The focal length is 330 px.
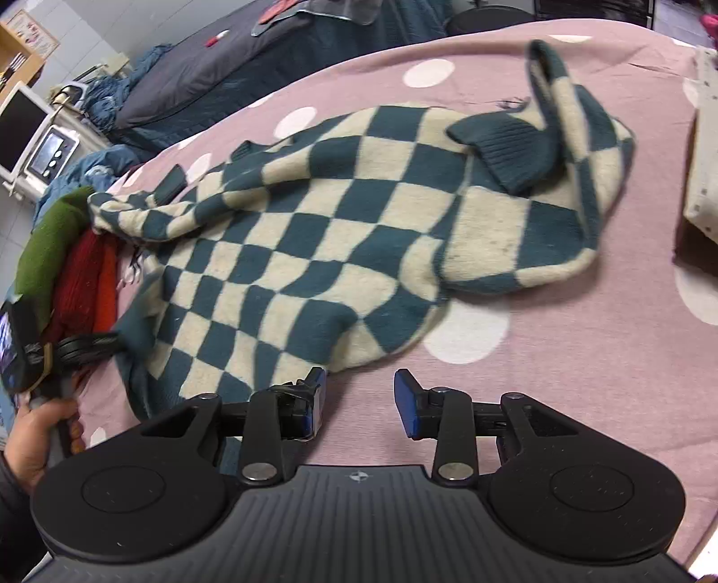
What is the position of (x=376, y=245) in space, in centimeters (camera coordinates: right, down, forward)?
(1.1, -3.5, 25.1)

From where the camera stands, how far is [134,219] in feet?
1.29

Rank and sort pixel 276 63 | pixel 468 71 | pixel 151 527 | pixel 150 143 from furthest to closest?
pixel 150 143, pixel 276 63, pixel 468 71, pixel 151 527

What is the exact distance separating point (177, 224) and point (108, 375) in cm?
26.5

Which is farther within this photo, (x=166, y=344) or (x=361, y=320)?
(x=166, y=344)

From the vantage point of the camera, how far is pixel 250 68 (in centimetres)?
84.2

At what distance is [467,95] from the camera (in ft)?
0.94

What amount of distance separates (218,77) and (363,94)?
864 millimetres

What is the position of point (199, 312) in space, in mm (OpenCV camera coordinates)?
(-174, 22, 328)

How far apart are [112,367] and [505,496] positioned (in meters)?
0.54

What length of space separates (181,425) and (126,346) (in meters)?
0.33

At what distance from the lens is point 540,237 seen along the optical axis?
8.04 inches

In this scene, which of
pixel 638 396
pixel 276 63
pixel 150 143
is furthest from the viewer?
pixel 150 143

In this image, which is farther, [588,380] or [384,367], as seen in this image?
[384,367]

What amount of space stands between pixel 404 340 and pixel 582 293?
0.13 m

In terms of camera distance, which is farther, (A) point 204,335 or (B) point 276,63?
(B) point 276,63

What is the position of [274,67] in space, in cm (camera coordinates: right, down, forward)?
(-26.8, -68.3, 82.6)

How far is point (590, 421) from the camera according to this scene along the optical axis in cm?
16.4

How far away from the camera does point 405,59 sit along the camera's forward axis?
1.196 ft

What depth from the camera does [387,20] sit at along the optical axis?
0.66 metres

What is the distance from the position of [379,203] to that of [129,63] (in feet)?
8.62

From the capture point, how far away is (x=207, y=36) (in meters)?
1.08

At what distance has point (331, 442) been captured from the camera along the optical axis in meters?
0.23
